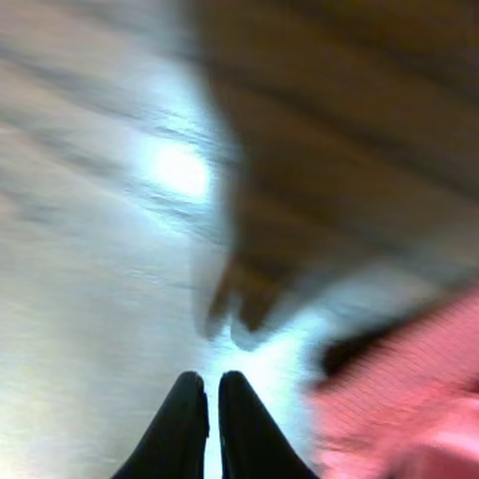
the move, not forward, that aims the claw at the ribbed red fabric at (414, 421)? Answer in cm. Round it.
right 5 cm / down 1 cm
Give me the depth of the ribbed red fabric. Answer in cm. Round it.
about 10 cm
